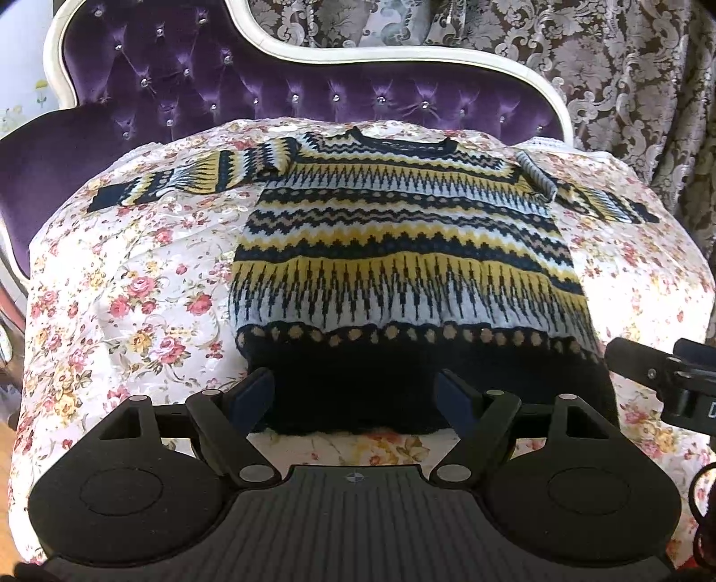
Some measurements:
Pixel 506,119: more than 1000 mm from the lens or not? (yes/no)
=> no
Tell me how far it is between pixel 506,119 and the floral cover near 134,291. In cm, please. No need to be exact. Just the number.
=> 78
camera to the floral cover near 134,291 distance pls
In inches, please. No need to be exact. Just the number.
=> 11
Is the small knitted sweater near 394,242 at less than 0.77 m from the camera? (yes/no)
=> yes
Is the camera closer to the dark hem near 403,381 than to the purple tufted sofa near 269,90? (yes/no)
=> yes
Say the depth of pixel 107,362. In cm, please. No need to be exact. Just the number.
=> 21
